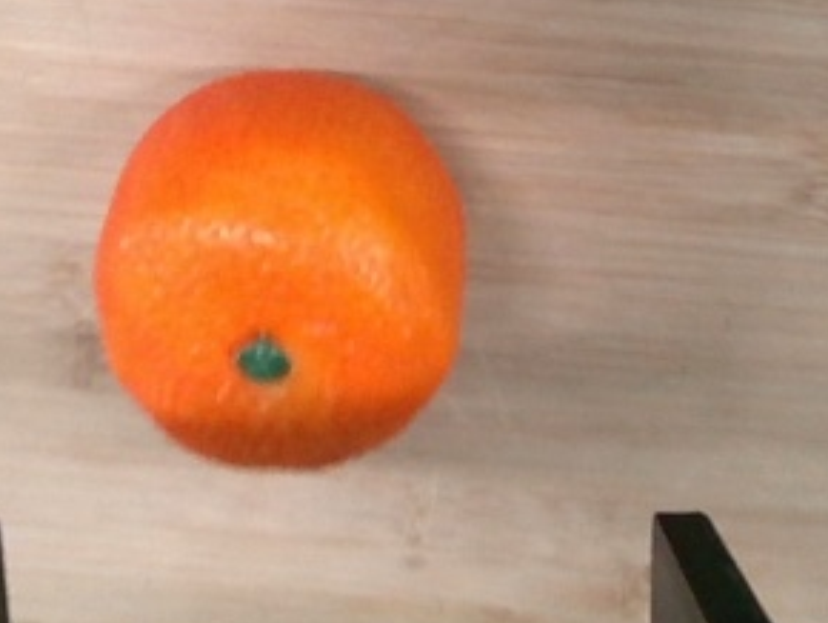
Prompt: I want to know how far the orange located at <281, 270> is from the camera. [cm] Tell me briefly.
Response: Roughly 17.7 cm.

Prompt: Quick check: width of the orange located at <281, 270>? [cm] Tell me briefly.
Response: Maybe 6.3 cm.

